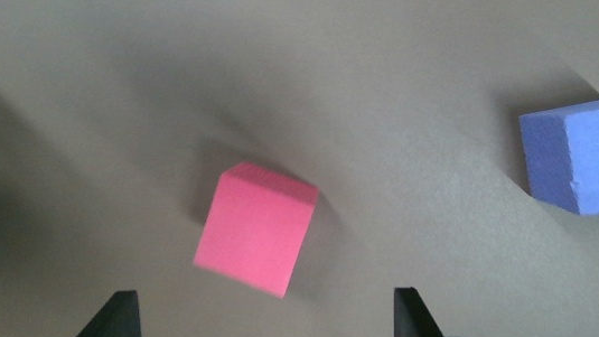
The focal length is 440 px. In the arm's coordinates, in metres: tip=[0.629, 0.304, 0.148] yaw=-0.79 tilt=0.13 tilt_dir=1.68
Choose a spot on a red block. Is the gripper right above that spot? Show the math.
Red block: at (256, 228)
Spot straight below the gripper: (291, 231)
Gap right in the image ≈ -0.021 m
Gap up in the image ≈ 0.001 m
Image right, in the arm's axes = (cos(yaw), sin(yaw)) = (cos(-0.79), sin(-0.79)) = (0.704, -0.710)
Image up, in the arm's axes = (-sin(yaw), cos(yaw)) = (0.710, 0.704)
Move = gap right × image right + gap up × image up = -0.021 × (0.704, -0.710) + 0.001 × (0.710, 0.704) = (-0.014, 0.016) m
New position = tip + move = (0.629, 0.304) + (-0.014, 0.016) = (0.615, 0.320) m
Length of the move = √((-0.014)² + 0.016²) = 0.021 m
Lined up (within 0.02 m)? 0.021 ≥ 0.02, so no
